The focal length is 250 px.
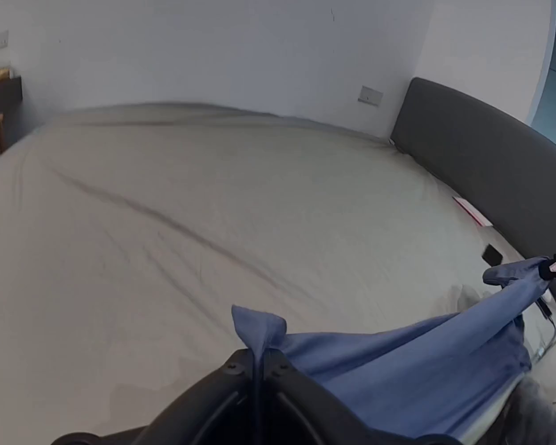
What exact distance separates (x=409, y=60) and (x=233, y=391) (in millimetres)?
1858

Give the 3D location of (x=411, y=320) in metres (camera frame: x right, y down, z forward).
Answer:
(0.229, 0.161, 0.369)

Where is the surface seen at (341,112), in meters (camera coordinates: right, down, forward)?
(0.392, -0.672, 1.420)

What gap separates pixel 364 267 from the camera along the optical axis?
0.454 metres

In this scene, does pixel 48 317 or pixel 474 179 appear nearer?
pixel 48 317

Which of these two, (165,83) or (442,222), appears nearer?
(442,222)

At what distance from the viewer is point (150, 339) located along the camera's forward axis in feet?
0.816

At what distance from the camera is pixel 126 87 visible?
0.994 metres

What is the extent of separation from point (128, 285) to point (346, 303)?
1.069 ft

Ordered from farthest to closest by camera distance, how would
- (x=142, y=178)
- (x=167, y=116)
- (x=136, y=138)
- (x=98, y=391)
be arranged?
(x=167, y=116) > (x=136, y=138) > (x=142, y=178) > (x=98, y=391)

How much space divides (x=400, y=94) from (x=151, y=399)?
6.119 ft

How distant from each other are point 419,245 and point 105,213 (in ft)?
2.334

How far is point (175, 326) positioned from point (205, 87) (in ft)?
3.969

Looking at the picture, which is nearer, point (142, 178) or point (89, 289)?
point (89, 289)

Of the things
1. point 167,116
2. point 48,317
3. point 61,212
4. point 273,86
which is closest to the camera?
point 48,317

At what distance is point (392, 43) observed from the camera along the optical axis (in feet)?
3.923

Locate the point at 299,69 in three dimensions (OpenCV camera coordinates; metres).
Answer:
(0.128, -0.822, 1.202)

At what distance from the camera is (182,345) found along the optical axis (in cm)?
25.5

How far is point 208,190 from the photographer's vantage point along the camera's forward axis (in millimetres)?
539

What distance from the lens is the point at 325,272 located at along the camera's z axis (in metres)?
0.416

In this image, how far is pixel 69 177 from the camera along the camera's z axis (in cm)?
46.5

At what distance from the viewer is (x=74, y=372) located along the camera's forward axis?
18.2 cm

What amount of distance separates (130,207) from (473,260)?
90.5 centimetres
